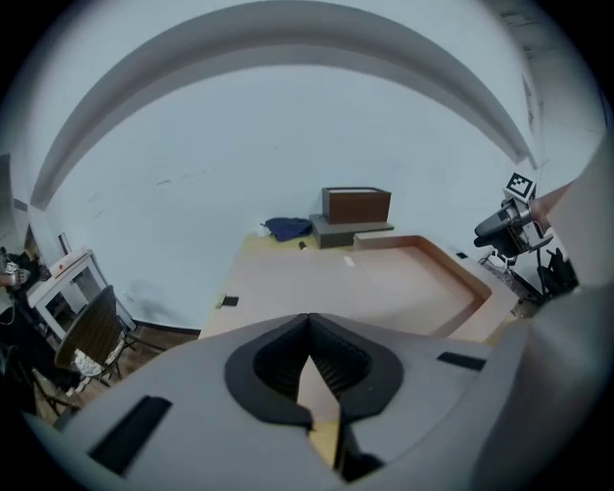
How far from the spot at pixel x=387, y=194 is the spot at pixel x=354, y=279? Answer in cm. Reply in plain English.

Just about 29.6 centimetres.

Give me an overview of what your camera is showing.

The view is a wide, rounded one of a room with pale walls, with the dark jaws of the gripper at the bottom. Ahead is a light-coloured table holding a shallow tray, a brown box and a dark blue cloth. A chair stands to the left, and another robot arm with a gripper is on the right.

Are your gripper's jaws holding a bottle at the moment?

No, your gripper's jaws aren't holding a bottle.

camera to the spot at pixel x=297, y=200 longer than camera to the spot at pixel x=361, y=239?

Yes

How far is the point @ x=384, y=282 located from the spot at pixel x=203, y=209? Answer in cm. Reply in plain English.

I'd say 62.8 centimetres.

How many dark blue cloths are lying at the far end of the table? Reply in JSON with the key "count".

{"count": 1}

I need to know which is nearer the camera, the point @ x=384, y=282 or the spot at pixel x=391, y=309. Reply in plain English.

The spot at pixel x=391, y=309, I think.

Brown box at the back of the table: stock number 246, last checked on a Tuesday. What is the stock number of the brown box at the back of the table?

Stock number 246

